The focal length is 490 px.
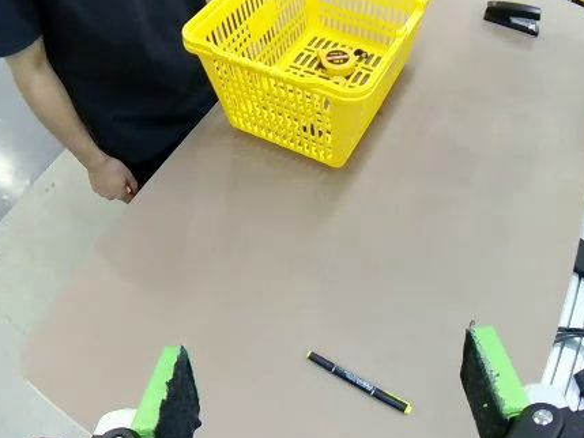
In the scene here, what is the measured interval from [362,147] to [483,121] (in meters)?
0.211

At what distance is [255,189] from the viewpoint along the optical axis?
0.683m

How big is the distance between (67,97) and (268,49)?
33.8 centimetres

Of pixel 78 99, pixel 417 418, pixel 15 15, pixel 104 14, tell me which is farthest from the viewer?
pixel 78 99

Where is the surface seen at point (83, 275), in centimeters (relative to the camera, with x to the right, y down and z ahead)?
(-27.9, 7.8, 62.0)

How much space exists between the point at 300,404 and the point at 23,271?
4.701 ft

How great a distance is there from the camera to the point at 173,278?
61.7 centimetres

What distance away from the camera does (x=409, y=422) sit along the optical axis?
0.516m

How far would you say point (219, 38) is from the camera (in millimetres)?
642

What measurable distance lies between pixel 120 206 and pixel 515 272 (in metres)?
1.447

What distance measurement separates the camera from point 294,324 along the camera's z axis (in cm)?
58.1

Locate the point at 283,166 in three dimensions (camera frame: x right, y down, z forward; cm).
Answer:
(-1.2, -7.5, 70.2)

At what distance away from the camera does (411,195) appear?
67.2cm

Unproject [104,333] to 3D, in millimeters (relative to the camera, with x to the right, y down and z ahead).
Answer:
(-235, 146, 578)

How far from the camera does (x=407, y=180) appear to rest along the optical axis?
0.684 metres

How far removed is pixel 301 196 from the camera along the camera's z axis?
0.676 metres

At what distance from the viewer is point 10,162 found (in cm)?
186.6

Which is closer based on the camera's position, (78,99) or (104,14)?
(104,14)

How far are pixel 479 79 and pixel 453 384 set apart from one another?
1.722ft

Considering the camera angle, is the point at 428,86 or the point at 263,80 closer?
the point at 263,80

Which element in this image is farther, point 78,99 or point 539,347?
point 78,99

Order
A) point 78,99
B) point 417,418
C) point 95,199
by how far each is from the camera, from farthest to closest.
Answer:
point 95,199
point 78,99
point 417,418

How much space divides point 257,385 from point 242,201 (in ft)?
0.826
